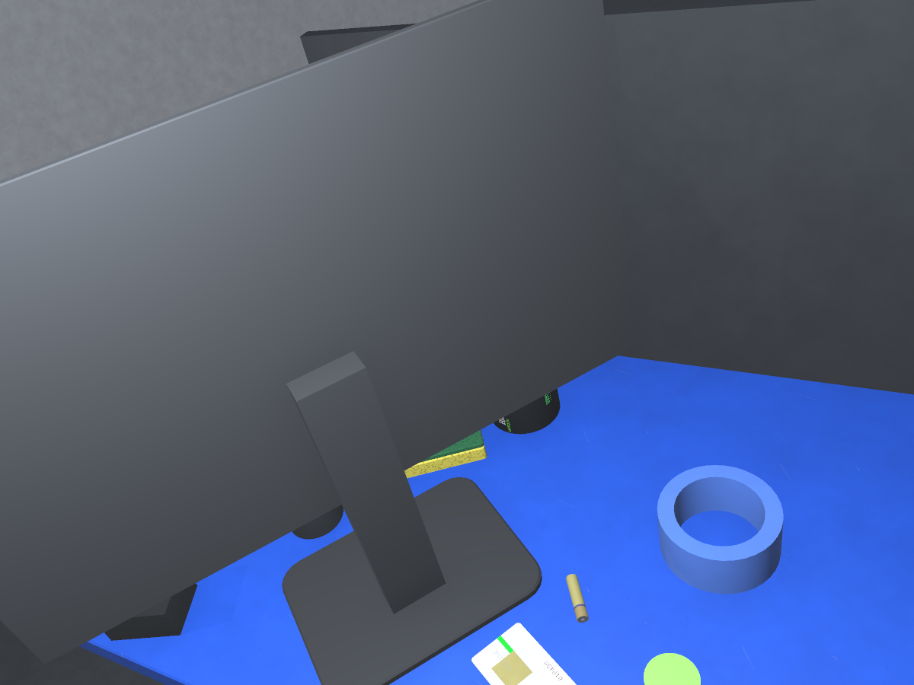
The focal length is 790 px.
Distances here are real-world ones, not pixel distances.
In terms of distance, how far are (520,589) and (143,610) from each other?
31.9 centimetres

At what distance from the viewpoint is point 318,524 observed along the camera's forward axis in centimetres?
81.3

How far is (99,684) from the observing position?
177.1 centimetres

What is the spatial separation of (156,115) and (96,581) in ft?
12.148

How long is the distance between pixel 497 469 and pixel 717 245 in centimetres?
45.7

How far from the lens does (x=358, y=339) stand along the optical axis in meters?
0.589

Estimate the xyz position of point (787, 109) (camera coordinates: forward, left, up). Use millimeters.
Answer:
(903, -379, 268)

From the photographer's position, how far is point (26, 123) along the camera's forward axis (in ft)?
11.260

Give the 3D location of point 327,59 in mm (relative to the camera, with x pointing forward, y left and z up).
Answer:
(481, 79, 173)

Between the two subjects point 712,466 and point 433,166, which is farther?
point 712,466

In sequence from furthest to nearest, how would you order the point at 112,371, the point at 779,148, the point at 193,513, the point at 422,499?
the point at 779,148, the point at 422,499, the point at 193,513, the point at 112,371

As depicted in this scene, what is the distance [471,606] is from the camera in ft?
2.330

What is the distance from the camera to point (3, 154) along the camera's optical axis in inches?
133.95

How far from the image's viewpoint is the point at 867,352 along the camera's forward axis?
1.062 meters

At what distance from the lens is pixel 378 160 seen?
52.7 cm

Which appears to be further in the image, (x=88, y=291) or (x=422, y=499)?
(x=422, y=499)

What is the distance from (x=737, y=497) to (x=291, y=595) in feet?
1.418

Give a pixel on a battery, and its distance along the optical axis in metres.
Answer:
[576,598], 0.693 metres
